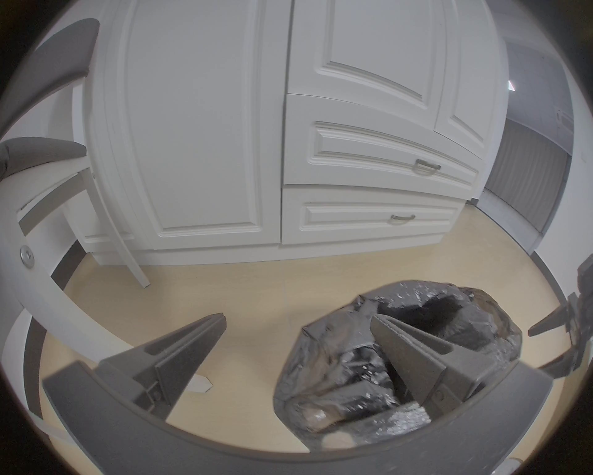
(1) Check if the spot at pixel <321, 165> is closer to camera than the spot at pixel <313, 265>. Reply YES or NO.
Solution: YES.
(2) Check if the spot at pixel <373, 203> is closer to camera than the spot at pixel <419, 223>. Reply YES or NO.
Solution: YES.
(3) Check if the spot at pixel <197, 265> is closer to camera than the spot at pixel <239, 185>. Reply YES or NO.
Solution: NO.
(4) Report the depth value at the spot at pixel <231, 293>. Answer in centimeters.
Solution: 41.2
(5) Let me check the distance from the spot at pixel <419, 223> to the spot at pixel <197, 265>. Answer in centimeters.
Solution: 80.7
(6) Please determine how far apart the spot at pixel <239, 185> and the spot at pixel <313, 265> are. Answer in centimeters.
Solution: 32.9
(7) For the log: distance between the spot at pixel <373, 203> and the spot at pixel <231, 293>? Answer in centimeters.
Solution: 47.2
